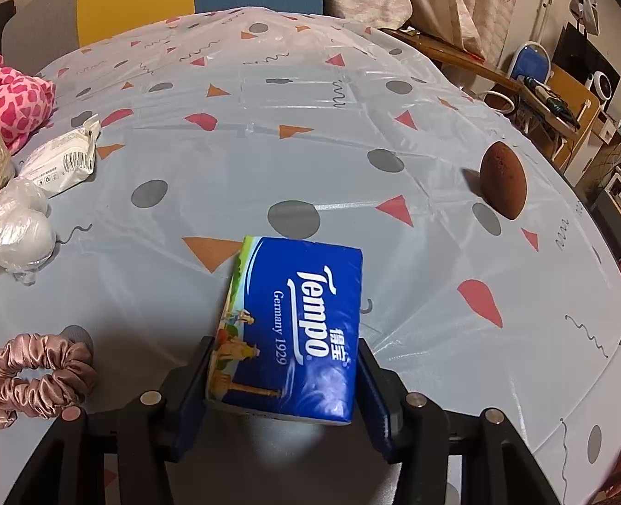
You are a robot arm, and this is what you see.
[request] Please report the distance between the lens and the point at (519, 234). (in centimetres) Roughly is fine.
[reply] roughly 19 centimetres
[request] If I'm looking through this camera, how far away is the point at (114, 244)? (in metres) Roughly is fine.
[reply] roughly 0.14 metres
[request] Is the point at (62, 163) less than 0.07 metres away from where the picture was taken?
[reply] no
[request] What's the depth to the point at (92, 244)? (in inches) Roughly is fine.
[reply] roughly 5 inches
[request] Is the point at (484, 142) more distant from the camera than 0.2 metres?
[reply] yes
